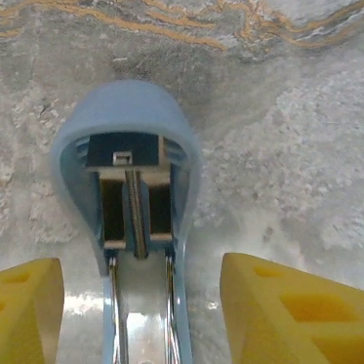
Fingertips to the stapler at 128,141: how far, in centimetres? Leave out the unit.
3.9
